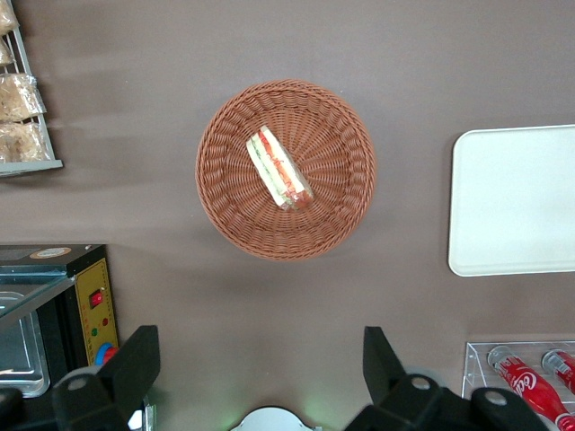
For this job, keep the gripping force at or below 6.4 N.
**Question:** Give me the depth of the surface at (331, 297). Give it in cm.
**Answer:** approx. 67.0 cm

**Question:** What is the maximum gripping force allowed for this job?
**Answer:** The maximum gripping force allowed is 6.4 N.

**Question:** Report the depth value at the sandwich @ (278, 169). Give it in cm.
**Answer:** approx. 52.0 cm

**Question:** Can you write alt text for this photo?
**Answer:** A gripper's view looking down on a grey surface with a wrapped sandwich in a woven basket, a white tray, red bottles and a toaster oven.

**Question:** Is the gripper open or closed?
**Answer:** The gripper is open, with its two black fingers spread apart.

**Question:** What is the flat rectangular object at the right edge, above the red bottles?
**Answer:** A white tray

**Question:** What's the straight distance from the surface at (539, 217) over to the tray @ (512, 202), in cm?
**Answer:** approx. 5.8 cm

